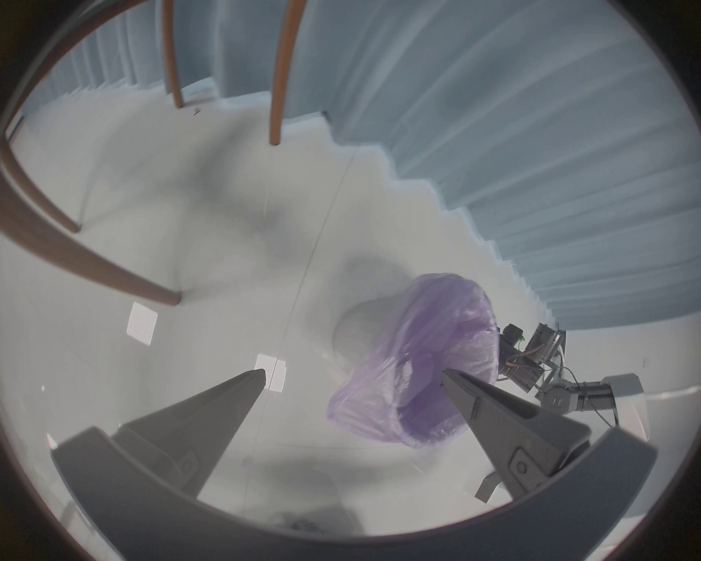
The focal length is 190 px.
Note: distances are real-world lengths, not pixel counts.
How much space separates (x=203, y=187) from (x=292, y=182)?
0.204 m

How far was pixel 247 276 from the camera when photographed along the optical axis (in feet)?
1.142

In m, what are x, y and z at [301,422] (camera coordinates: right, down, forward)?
(-0.103, 0.303, 0.342)

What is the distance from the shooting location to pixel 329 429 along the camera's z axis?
0.361 meters

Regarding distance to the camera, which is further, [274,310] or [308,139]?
[308,139]

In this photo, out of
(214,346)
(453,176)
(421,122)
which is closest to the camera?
(214,346)

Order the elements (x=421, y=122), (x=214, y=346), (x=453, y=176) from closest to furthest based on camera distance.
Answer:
1. (x=214, y=346)
2. (x=421, y=122)
3. (x=453, y=176)

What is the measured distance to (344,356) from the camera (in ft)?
1.307

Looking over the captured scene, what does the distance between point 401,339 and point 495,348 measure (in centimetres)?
20.2

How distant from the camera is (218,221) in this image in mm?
334

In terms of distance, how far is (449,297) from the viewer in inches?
8.81

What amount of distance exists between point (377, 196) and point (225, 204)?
1.263 ft

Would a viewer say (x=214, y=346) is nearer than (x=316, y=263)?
Yes

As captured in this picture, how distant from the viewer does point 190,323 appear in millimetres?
289

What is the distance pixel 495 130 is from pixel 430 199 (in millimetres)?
303

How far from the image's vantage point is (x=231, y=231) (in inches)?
13.55

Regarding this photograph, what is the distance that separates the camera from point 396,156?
0.491 m

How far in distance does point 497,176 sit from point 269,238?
0.610m

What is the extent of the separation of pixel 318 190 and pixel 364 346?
383 mm

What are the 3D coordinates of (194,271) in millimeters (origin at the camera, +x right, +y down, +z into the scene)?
(-303, -18, 305)

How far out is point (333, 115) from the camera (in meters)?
0.411

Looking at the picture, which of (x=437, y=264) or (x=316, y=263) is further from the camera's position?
(x=437, y=264)

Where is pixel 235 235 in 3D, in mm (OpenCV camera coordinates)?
(-233, -93, 347)
